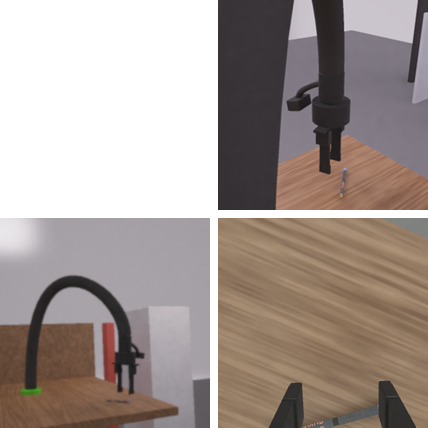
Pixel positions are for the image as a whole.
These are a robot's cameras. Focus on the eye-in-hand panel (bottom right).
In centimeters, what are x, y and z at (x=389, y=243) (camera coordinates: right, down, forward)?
(4.5, -5.4, 14.2)

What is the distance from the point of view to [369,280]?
0.148 meters

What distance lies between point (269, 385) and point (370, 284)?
11.1 cm

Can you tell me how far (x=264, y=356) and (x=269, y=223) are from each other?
96 millimetres

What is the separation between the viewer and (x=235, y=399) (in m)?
0.176

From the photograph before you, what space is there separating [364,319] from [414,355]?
4.7cm

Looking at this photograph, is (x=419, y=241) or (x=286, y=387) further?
(x=286, y=387)

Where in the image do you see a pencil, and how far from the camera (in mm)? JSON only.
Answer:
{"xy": [345, 418], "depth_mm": 164}

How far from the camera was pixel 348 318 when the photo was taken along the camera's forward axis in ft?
0.507

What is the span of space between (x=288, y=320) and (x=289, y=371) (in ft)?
0.133

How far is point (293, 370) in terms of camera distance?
0.546 ft

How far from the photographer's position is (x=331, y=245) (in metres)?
0.145

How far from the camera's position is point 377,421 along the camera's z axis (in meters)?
0.169

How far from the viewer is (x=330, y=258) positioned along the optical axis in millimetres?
147

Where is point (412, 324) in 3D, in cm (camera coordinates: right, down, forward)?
(6.6, 0.1, 15.1)

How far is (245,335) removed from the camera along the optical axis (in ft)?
0.538

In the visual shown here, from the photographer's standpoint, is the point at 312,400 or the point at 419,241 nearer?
the point at 419,241
